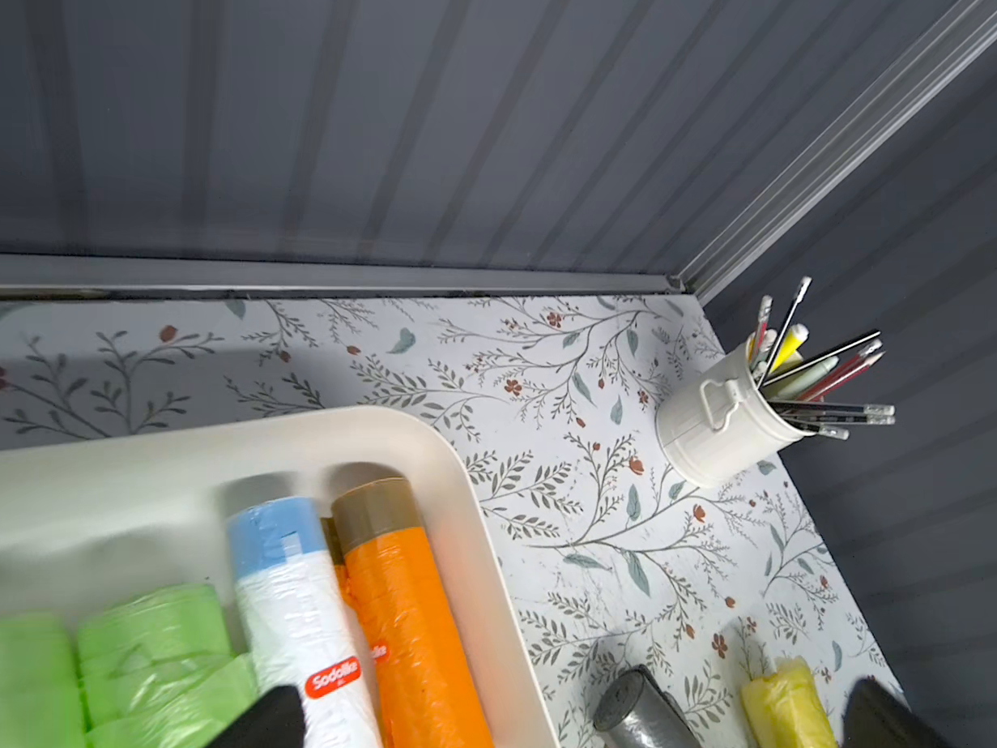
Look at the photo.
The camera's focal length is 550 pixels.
Looking down from my wrist, is the orange roll @ (432,711) off to my left? (yes/no)
Answer: yes
In the eye-in-hand camera, how far vertically is the orange roll @ (432,711) from the gripper's approach line in millimeters? Number only. Positive means down.
Answer: 159
How far must the end effector move forward until its tips are level with the yellow roll @ (783,707) in millimeters? Number only.
Answer: 193
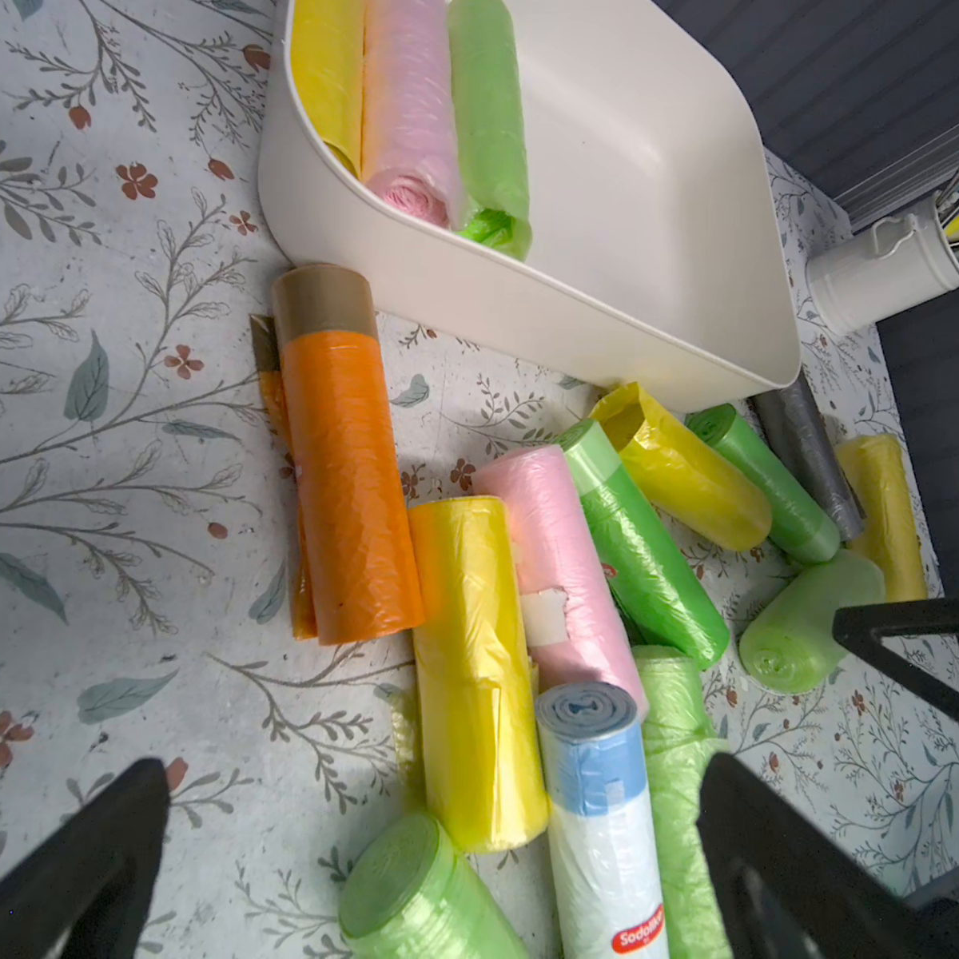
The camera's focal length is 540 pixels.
Looking down from my wrist, is the yellow roll @ (486,797) off to my left? (yes/no)
Answer: no
In the eye-in-hand camera, how far vertically is the yellow roll @ (486,797) from the gripper's approach line in millimeters? Number only. Positive means down.
Answer: 107
How far must the end effector move forward until its tips are level with the green roll @ (662,597) in millimeters? Number only.
Answer: 175
